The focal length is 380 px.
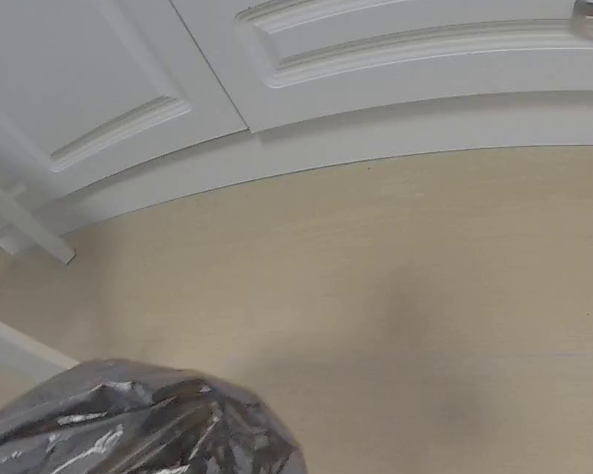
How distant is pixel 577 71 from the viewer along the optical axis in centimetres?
30.0

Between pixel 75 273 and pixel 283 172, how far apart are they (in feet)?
1.365

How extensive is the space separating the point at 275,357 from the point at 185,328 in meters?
0.138

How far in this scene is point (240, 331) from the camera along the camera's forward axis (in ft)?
1.349

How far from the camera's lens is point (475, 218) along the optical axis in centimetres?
36.7

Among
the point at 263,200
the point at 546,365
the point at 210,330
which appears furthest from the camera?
the point at 263,200

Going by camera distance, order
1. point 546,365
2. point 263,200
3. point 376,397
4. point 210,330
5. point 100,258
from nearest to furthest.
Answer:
1. point 546,365
2. point 376,397
3. point 210,330
4. point 263,200
5. point 100,258

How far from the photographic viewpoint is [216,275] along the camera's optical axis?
48.2 centimetres

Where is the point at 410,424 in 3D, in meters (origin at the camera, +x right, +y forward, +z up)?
(0.086, 0.271, -0.148)

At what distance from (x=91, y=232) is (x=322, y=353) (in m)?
0.563

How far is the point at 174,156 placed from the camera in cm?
55.3

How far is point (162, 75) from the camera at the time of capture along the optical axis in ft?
1.452

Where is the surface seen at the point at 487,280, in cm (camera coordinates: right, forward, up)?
(17.0, 31.9, -3.3)

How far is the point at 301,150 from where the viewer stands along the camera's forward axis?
499 mm

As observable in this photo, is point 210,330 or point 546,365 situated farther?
point 210,330

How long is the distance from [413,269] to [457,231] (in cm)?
6.1

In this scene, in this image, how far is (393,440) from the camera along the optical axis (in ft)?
0.885

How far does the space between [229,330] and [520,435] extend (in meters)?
0.312

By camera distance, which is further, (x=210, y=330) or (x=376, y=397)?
(x=210, y=330)

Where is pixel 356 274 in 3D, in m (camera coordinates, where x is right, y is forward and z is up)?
(0.059, 0.388, -0.037)

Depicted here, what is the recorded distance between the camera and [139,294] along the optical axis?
0.536 metres

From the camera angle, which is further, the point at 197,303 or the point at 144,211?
the point at 144,211

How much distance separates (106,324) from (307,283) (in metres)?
0.318
